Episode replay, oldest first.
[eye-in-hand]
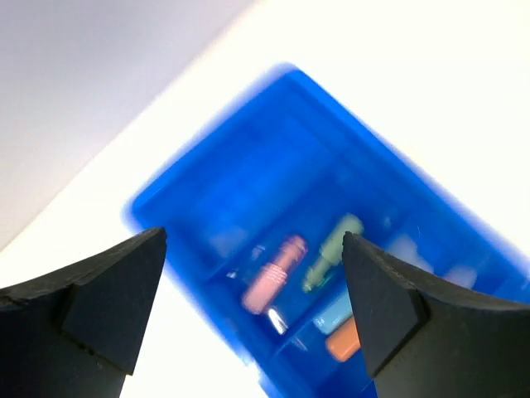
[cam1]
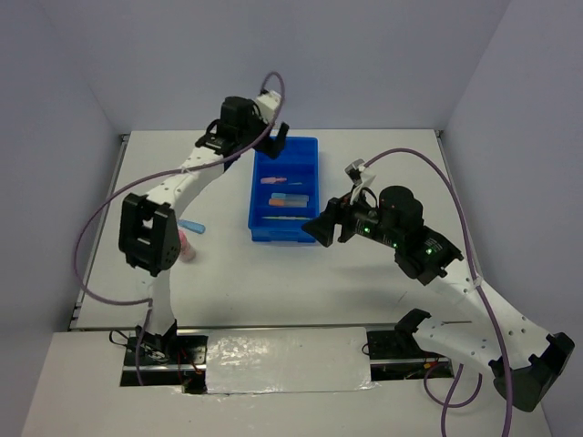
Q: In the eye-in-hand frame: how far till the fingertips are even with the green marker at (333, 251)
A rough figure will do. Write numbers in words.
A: Eight centimetres.
